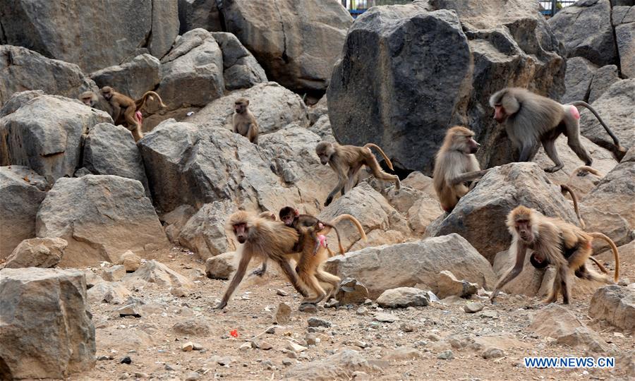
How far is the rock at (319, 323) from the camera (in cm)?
1198.0
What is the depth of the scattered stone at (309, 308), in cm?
1325.0
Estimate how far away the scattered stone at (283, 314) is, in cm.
1236.7
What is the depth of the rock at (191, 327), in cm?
1150.8
